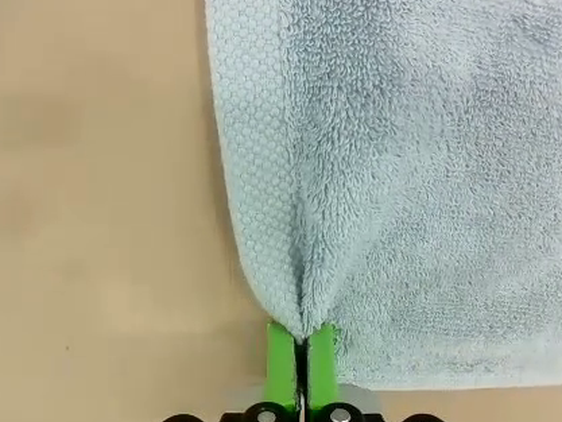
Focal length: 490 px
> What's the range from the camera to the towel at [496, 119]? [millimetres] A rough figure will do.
127 mm
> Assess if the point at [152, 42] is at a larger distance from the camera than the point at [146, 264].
no
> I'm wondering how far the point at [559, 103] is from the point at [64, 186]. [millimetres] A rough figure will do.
151 mm
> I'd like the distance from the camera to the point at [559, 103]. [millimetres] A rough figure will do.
124 mm
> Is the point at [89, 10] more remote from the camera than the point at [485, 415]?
no
